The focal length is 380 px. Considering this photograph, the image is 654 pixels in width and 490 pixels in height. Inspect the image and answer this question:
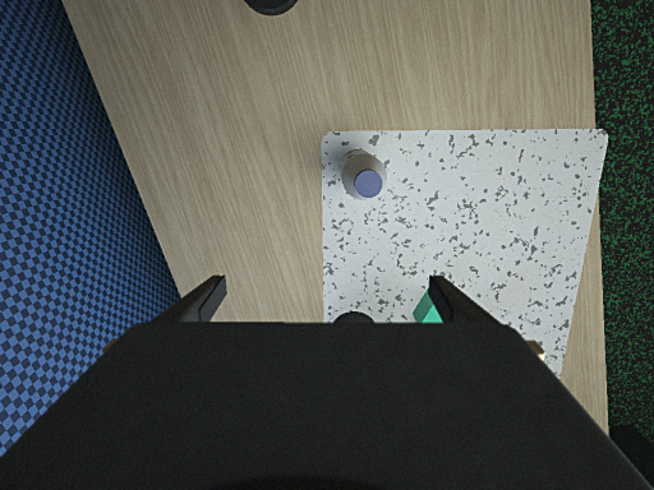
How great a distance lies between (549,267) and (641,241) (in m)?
1.062

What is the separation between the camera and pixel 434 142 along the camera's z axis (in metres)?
0.567

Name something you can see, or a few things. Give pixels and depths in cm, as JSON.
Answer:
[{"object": "bottle", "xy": [364, 179], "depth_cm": 41.3}]

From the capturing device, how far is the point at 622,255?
1.381m

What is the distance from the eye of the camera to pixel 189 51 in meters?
0.532

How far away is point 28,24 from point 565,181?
864mm

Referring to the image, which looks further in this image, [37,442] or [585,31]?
[585,31]

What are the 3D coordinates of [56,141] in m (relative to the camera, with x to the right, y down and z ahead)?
(-0.420, -0.162, 0.594)

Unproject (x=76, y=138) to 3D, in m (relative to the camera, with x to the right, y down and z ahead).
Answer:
(-0.421, -0.179, 0.640)

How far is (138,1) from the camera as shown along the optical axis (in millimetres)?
514

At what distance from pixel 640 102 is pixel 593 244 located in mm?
958

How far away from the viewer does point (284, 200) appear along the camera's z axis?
59.4 cm

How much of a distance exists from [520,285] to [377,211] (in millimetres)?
273

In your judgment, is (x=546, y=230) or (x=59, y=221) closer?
(x=59, y=221)

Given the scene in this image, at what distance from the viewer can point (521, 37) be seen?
1.724 feet

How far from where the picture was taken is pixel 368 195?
0.418 m

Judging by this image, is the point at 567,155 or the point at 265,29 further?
the point at 567,155

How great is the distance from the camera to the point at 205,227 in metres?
0.608
